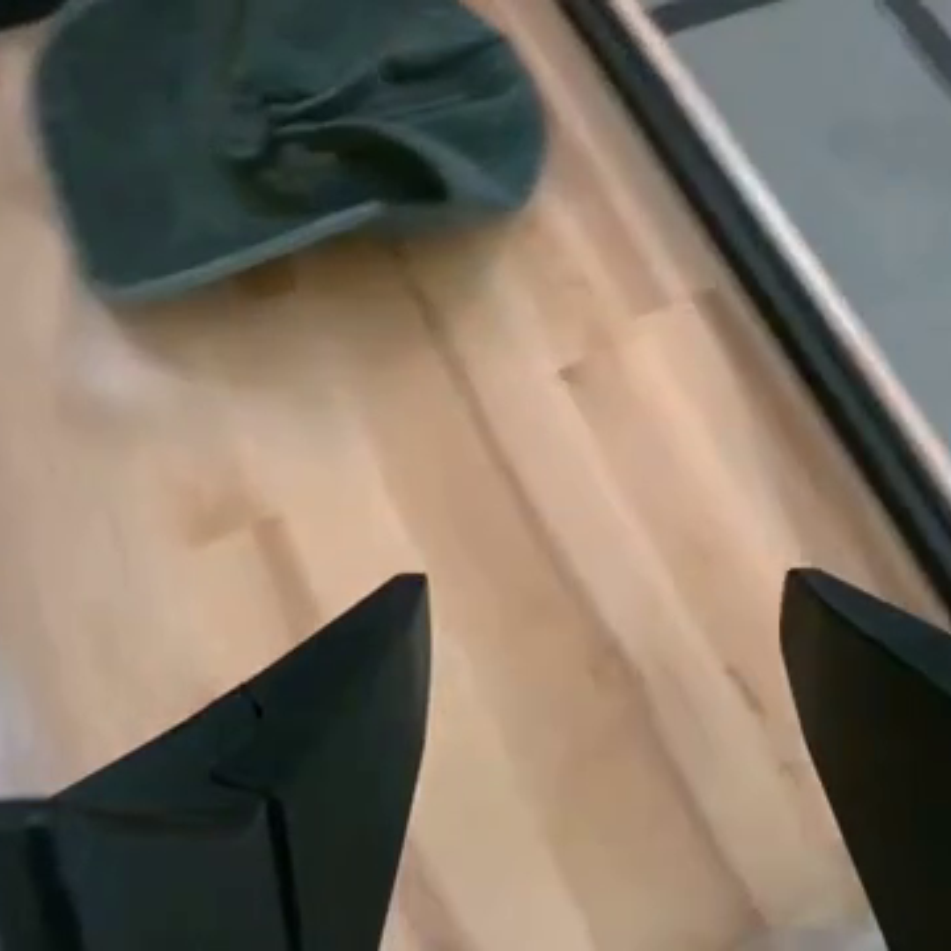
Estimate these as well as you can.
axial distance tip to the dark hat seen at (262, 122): 34 cm
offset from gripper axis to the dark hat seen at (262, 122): Left: 14 cm, up: 7 cm
